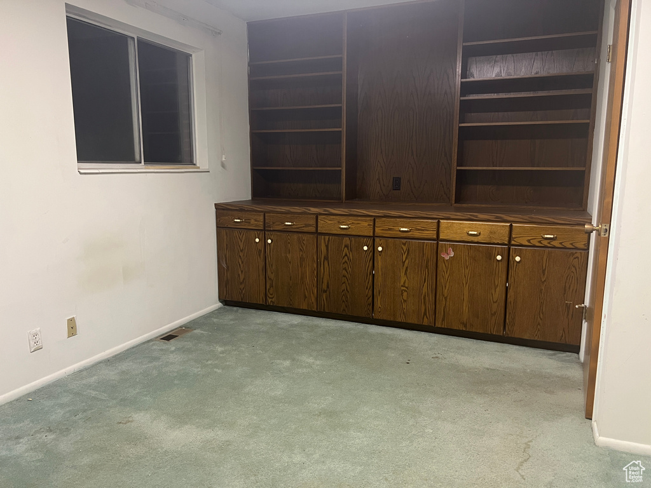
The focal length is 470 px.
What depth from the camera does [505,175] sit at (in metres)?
3.62

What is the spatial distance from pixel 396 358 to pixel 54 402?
6.16ft

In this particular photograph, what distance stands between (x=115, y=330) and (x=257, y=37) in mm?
2719

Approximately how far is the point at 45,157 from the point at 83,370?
1220 mm

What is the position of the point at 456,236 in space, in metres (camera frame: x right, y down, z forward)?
(0.87, -0.05, 3.12)

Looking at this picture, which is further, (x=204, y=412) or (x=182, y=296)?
(x=182, y=296)

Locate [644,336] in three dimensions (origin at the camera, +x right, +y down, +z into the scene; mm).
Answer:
(1295, 375, 1908)

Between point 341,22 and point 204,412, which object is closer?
point 204,412

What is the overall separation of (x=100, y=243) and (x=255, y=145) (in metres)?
1.80

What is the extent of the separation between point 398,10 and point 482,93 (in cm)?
93

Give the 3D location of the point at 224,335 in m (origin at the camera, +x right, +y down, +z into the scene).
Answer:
(-0.71, 0.64, 3.28)

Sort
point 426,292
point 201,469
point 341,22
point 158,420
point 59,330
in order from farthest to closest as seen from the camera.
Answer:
1. point 341,22
2. point 426,292
3. point 59,330
4. point 158,420
5. point 201,469

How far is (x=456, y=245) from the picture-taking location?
3131mm

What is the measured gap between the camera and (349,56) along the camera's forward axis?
150 inches

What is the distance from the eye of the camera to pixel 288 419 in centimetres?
220

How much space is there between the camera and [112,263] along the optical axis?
2.93m

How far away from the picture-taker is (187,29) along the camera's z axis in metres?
3.41

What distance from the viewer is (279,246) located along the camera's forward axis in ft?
12.0

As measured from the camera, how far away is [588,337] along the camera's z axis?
241cm

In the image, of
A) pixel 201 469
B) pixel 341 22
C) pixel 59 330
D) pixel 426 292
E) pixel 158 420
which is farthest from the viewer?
pixel 341 22

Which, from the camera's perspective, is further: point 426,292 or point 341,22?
point 341,22

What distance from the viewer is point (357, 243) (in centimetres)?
343

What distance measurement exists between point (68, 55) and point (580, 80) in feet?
10.8
